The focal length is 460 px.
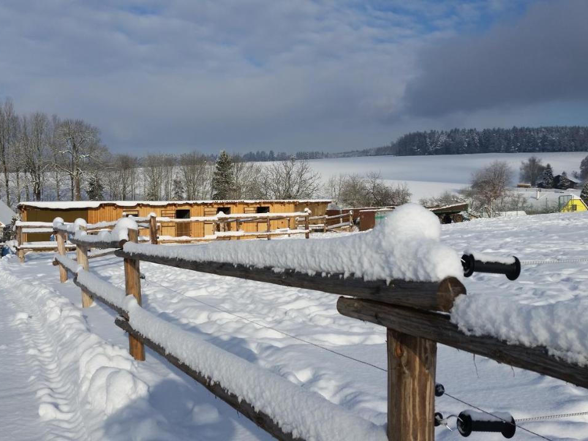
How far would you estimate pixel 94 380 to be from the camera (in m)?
3.42

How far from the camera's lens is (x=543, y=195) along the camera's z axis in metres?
61.6

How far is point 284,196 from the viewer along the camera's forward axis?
54159mm

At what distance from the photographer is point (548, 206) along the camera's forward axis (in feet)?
169

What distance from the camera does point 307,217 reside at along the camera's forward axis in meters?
19.3

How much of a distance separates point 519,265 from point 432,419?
583mm

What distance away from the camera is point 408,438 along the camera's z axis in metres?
1.50

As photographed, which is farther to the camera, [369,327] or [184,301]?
[184,301]

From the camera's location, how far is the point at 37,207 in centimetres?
2107

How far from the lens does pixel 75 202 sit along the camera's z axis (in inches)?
861

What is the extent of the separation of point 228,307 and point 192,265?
142 inches

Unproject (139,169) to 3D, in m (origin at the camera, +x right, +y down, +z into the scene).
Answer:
(-22.48, -7.46, 64.68)

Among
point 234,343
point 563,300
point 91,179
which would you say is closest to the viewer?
point 234,343

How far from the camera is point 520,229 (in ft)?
54.7

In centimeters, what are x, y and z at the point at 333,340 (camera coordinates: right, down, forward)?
(41, 126, 485)

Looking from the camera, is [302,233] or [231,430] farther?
[302,233]

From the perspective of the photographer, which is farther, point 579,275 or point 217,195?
point 217,195

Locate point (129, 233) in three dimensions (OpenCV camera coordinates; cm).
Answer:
(-167, 13, 448)

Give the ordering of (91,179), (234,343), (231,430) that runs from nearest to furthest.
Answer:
(231,430), (234,343), (91,179)

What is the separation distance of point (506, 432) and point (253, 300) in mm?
5724

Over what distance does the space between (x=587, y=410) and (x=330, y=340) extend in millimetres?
2280

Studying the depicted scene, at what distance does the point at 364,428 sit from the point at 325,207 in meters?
30.5

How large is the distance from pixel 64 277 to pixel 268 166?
5626 centimetres
